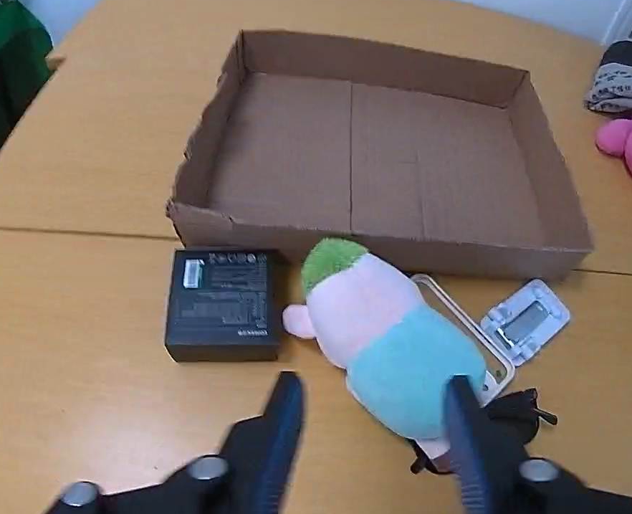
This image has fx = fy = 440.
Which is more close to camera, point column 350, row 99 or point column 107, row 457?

Point column 107, row 457.

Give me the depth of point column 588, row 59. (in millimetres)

841 mm.

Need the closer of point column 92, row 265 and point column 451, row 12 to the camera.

Point column 92, row 265.

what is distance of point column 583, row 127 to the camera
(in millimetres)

666 mm.

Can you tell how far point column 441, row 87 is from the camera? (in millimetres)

618 mm.

